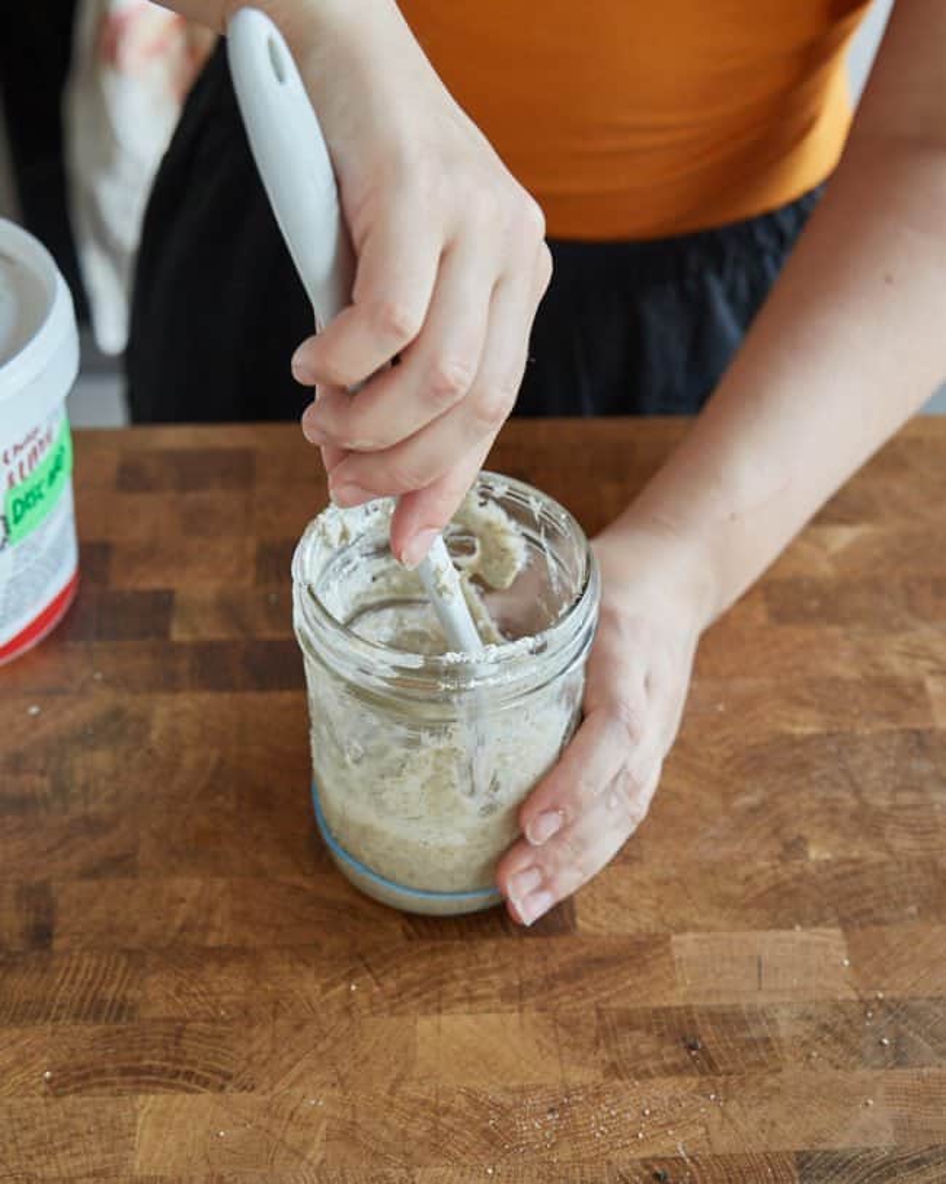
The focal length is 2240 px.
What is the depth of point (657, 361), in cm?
99.5
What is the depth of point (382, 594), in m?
0.77
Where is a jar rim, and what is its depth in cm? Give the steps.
Pixel: (456, 663)
Edges: (299, 640), (598, 593)
Size in the image = √((598 - 299)² + (640 - 593)²) = 303 px
Actual size ≈ 9.4 cm
Distance = focal length × actual size / size in the image = 2240 × 9.4 / 303 = 69.5 cm
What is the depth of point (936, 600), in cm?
84.9
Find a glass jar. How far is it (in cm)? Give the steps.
Pixel: (437, 705)
Edges: (402, 906), (485, 474)
Size in the image = √((485 - 402)² + (906 - 474)²) = 440 px
Actual size ≈ 14.2 cm
Distance = focal length × actual size / size in the image = 2240 × 14.2 / 440 = 72.3 cm
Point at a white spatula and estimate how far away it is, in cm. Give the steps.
Pixel: (315, 227)
Edges: (240, 9), (472, 651)
Size in the image = √((472 - 240)² + (651 - 9)²) = 683 px
Actual size ≈ 17.7 cm
Distance = focal length × actual size / size in the image = 2240 × 17.7 / 683 = 58.0 cm
